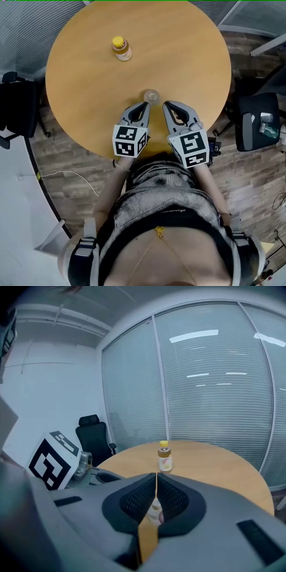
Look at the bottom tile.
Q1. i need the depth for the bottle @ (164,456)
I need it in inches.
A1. 15.1

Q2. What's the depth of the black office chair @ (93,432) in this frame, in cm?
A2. 136.0

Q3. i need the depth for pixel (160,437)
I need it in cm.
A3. 95.0

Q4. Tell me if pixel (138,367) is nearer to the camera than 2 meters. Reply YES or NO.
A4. YES.

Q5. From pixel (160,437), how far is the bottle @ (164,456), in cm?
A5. 57.8

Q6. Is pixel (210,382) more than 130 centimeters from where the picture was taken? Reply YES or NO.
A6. NO.

